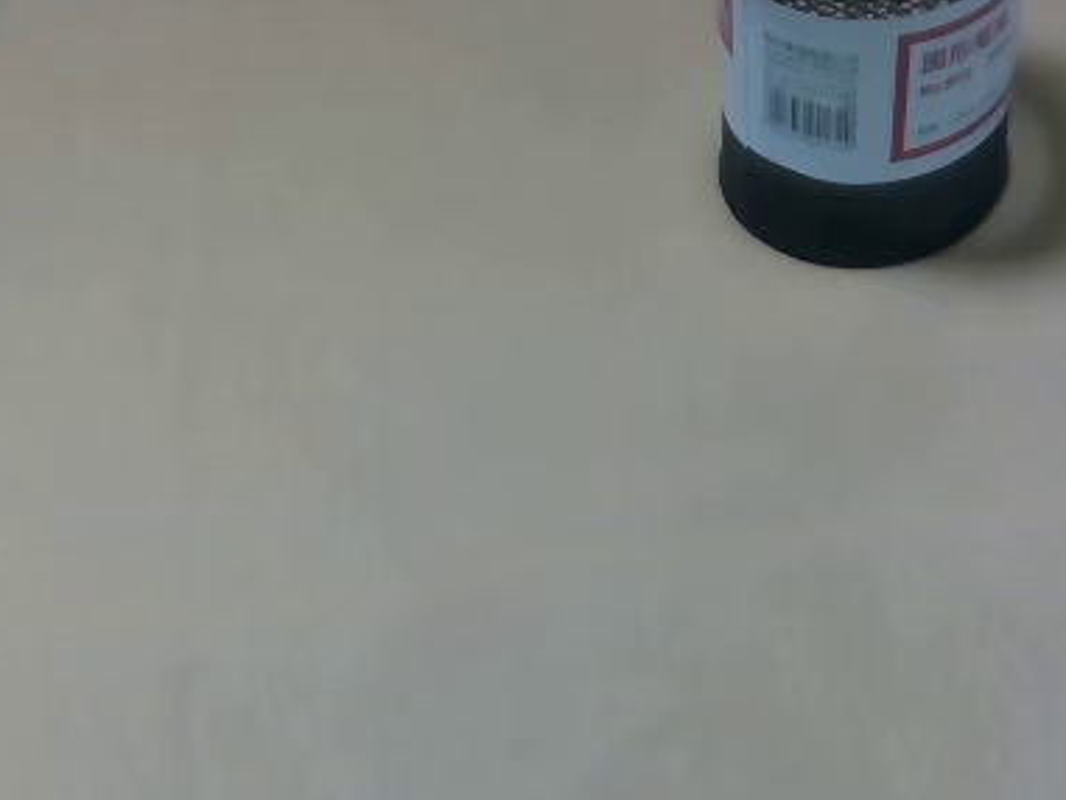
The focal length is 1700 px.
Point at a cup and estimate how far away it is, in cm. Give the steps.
Location: (868, 104)
Edges: (723, 123), (1005, 123)
Size in the image = 1005 - 723 = 282 px
Actual size ≈ 7.4 cm
Depth = focal length * actual size / size in the image = 1700 * 7.4 / 282 = 44.6 cm
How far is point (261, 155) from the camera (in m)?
0.508
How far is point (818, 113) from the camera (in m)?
0.434
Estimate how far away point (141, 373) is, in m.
0.468
